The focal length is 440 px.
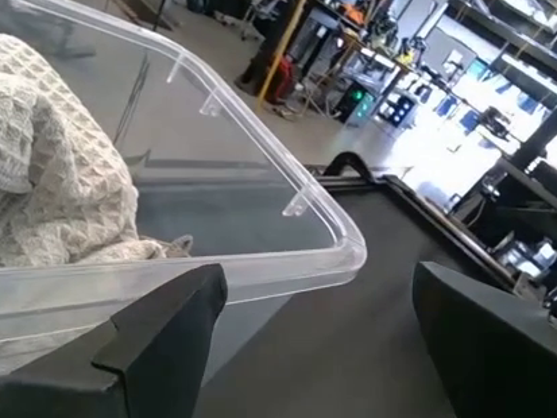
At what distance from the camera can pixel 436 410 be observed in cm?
38.8

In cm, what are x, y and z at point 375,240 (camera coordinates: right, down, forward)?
(13.7, 4.5, 62.1)

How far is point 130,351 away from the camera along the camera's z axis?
6.3 cm

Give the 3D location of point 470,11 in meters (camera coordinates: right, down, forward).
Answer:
(2.214, -2.287, 5.082)

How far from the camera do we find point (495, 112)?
4.975m

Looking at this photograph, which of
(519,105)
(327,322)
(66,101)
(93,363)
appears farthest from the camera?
(519,105)

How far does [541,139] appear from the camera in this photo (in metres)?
1.133

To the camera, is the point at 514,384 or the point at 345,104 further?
the point at 345,104

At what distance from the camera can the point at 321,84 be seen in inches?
189.04

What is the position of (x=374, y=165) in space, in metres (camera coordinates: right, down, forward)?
(0.945, -0.433, 4.355)

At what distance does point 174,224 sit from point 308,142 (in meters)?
3.570

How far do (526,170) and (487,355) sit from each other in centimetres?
123.4

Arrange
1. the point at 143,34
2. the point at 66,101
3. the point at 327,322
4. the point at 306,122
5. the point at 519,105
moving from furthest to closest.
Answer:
1. the point at 519,105
2. the point at 306,122
3. the point at 327,322
4. the point at 143,34
5. the point at 66,101

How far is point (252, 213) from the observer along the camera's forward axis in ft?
0.749

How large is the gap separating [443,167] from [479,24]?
1.718 m

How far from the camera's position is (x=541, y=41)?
4.891 m

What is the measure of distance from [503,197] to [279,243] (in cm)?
108.2

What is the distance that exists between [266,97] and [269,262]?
416.0 cm

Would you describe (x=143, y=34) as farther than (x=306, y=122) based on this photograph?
No

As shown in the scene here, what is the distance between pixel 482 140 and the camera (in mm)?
5062

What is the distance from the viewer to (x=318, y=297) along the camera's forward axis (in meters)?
0.427

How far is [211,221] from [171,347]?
167mm

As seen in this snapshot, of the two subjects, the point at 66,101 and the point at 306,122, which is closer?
the point at 66,101
